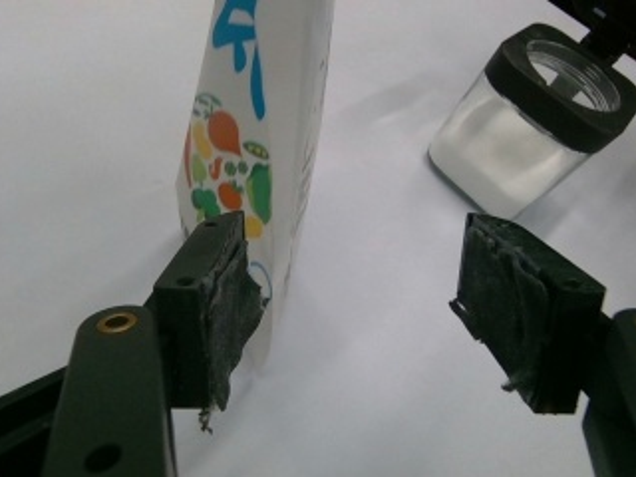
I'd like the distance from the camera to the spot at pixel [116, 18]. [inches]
roughly 10.5 inches
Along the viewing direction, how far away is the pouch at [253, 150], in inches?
roughly 5.3 inches
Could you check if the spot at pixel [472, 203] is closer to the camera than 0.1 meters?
nope
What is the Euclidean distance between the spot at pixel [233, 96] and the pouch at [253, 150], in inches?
roughly 0.7 inches
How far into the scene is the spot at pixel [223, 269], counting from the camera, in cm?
roughly 8.2 centimeters
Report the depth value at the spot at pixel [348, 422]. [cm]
roughly 17.5 centimeters
